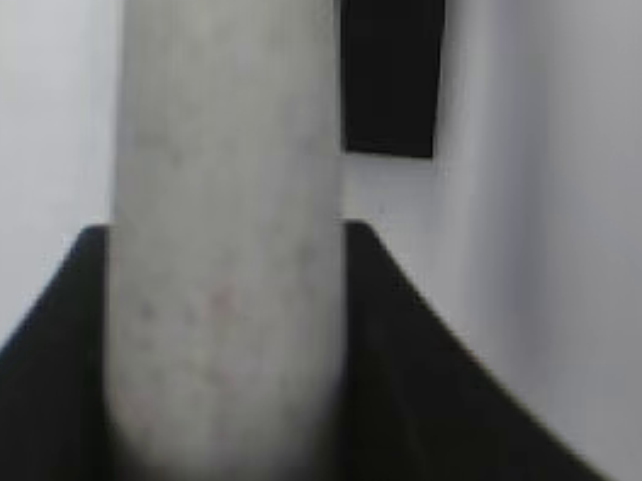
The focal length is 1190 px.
How far is the knife at pixel x=224, y=20 from where the picture was taken? [metres]

Relative to the camera, the knife at pixel x=224, y=20 sits at a depth of 0.08 metres.

The spot at pixel x=203, y=98 closer than the spot at pixel x=633, y=438?

yes

Along the viewing direction, how far away is the spot at pixel x=91, y=180? [metres]

As far as I can tell, the spot at pixel x=91, y=180 is 0.32 metres from the camera.

Does the spot at pixel x=71, y=319 lie beyond 0.04 metres of the camera?

yes

What's the range from the camera to the spot at pixel x=519, y=287? [metres]

The depth of the spot at pixel x=519, y=287 is 0.33 metres.

Estimate the camera's range to the spot at pixel x=215, y=263. [metres]

Measured from the camera, the spot at pixel x=215, y=263 is 0.08 metres away.

What distance is the spot at pixel x=186, y=66 from the camera at? [metres]

In this image, the depth of the spot at pixel x=186, y=66 is roughly 0.08 metres.

What is the direct line distance between the spot at pixel x=71, y=319 and the knife at pixel x=224, y=20? [metres]

The spot at pixel x=71, y=319 and the knife at pixel x=224, y=20 sit about 0.03 metres from each other.

